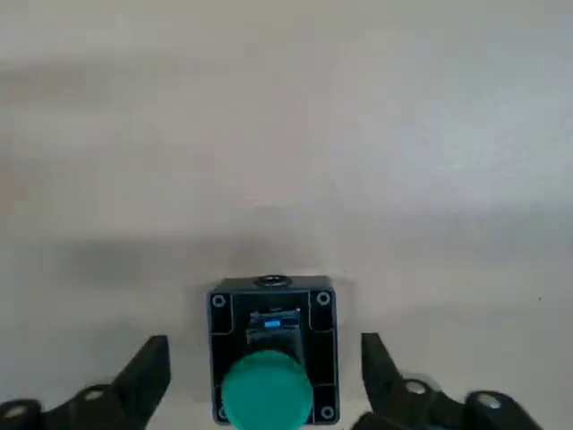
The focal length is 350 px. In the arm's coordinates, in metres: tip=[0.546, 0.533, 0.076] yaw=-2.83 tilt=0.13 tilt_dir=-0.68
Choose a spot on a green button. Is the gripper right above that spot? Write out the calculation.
Green button: pixel (267, 389)
Where the gripper would land: (276, 316)
Gap right in the picture ≈ -0.002 m
Gap up in the picture ≈ -0.026 m
Picture right, in the arm's axes = (cos(yaw), sin(yaw)) = (cos(-2.83), sin(-2.83)) = (-0.952, -0.307)
Picture up, in the arm's axes = (-sin(yaw), cos(yaw)) = (0.307, -0.952)
Move = gap right × picture right + gap up × picture up = -0.002 × (-0.952, -0.307) + (-0.026) × (0.307, -0.952) = (-0.006, 0.025) m
Target = tip + move = (0.546, 0.533) + (-0.006, 0.025) = (0.540, 0.558) m
Distance to move = √((-0.006)² + 0.025²) = 0.026 m
Lined up (within 0.02 m)? 0.026 ≥ 0.02, so no
